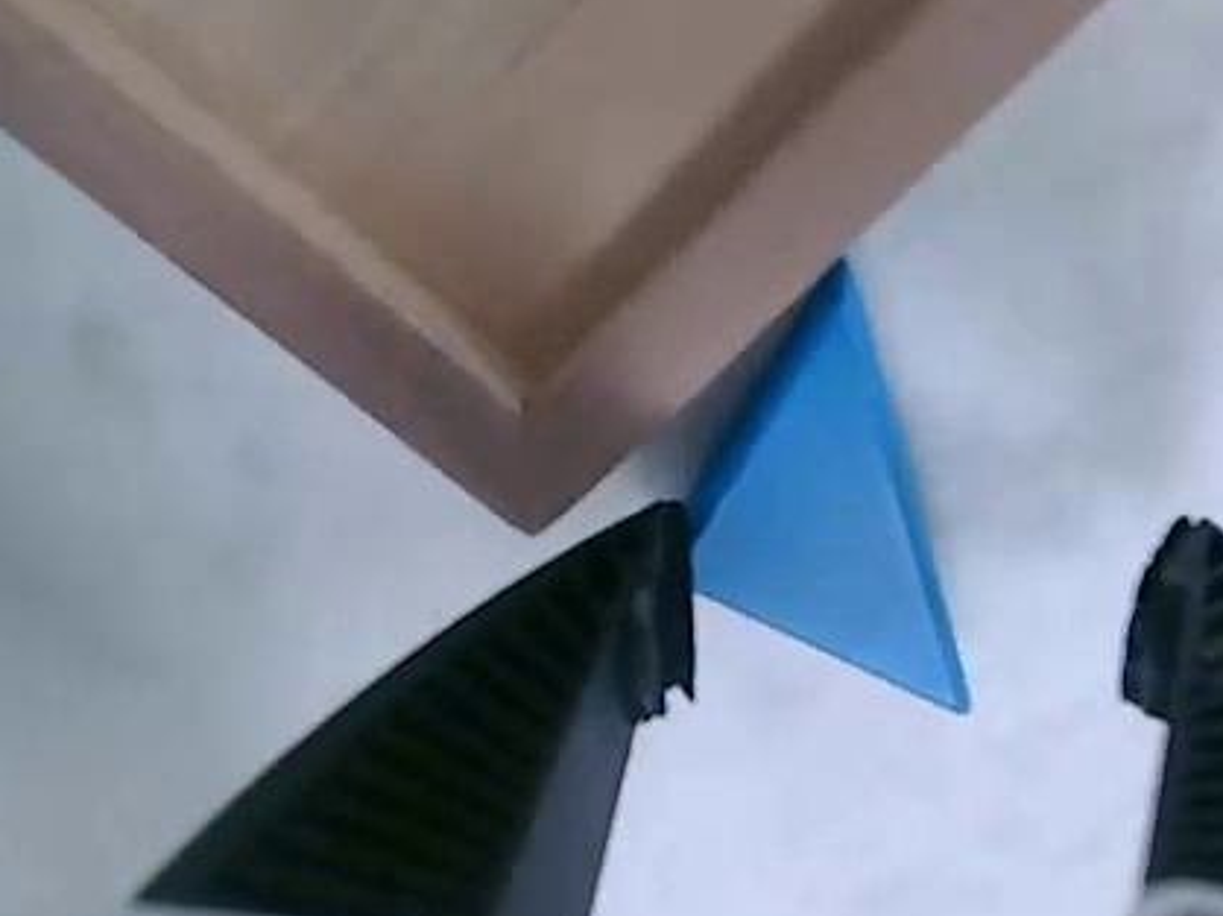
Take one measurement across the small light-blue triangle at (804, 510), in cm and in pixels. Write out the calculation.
True size ≈ 2.2 cm
Opposite edges: (694, 537), (916, 483)
Size in pixels = √((916 - 694)² + (537 - 483)²) = 228 px
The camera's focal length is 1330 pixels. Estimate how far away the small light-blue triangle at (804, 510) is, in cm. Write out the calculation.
Depth = focal length · true size / size in pixels = 1330 · 2.2 / 228 = 12.8 cm
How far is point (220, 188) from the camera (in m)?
0.12
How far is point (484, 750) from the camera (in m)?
0.09
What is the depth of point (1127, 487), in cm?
13.4
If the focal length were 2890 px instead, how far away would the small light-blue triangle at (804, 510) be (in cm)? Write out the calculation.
Depth = focal length · true size / size in pixels = 2890 · 2.2 / 228 = 27.9 cm
